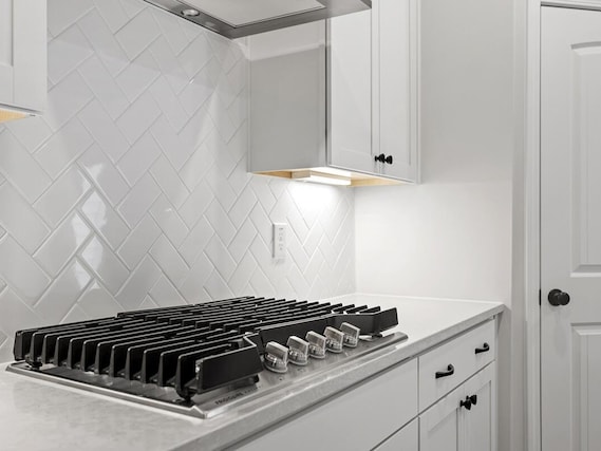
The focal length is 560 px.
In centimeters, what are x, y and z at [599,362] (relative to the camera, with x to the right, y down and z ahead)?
(125, 58, 237)

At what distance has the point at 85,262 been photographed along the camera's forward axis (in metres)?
1.40

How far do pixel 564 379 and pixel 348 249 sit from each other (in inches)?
41.8

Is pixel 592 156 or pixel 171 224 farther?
pixel 592 156

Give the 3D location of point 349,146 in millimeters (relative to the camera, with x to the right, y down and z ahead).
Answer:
(165, -269, 1906)

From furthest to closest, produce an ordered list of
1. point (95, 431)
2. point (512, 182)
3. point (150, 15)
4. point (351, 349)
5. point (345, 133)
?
point (512, 182)
point (345, 133)
point (150, 15)
point (351, 349)
point (95, 431)

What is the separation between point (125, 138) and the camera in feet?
4.97

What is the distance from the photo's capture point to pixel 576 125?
2.38 metres

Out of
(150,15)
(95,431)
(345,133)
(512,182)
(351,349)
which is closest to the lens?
(95,431)

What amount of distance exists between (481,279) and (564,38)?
3.55ft

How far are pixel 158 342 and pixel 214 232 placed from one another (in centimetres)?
81

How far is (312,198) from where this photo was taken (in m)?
2.32

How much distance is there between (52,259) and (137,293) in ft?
0.93

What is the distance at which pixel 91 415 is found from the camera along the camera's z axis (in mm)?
853

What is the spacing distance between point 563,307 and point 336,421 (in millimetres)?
1613

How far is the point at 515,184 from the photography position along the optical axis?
7.67ft

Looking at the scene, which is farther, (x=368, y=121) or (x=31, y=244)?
(x=368, y=121)

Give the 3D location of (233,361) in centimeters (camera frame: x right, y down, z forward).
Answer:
(-11, 22, 91)

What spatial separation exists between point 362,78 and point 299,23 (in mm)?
352

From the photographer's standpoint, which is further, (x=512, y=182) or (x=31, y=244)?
(x=512, y=182)

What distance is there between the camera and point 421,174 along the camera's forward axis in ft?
8.22

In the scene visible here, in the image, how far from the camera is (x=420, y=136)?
2.50 meters

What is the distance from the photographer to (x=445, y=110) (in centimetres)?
245
